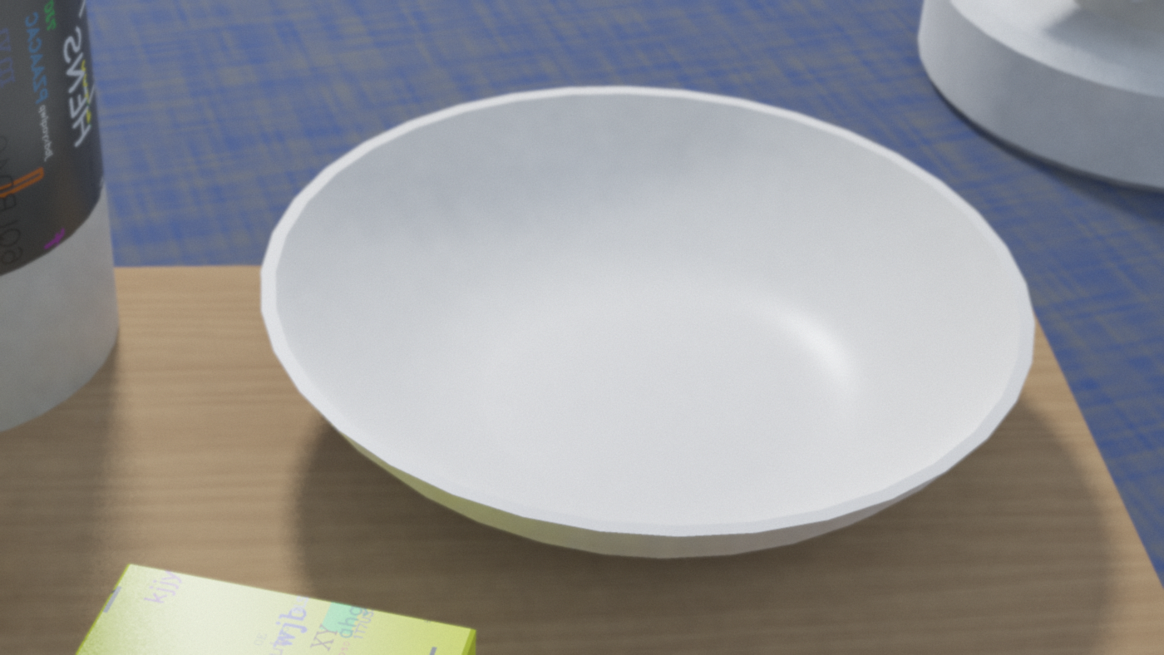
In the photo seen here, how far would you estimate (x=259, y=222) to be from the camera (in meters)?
0.521

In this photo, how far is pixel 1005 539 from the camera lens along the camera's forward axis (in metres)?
0.436

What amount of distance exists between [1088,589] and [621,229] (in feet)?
0.488

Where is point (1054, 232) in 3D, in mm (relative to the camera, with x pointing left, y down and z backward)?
(-125, -25, -536)

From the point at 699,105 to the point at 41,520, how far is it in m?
0.191

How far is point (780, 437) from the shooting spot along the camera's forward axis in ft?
1.489

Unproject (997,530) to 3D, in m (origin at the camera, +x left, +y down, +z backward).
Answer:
(-0.090, 0.044, -0.438)

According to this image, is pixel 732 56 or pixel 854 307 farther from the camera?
pixel 732 56

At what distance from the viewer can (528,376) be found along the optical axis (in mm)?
467

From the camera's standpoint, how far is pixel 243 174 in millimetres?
539

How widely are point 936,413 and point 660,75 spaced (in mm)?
188

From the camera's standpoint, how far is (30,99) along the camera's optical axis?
413mm

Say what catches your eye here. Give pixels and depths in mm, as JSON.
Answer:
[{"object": "bowl", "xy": [647, 318], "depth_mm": 488}]

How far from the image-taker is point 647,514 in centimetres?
43.1

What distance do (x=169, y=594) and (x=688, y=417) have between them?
0.449ft

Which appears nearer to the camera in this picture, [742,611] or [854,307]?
[742,611]

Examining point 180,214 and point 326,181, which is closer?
point 326,181

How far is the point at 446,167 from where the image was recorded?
494mm
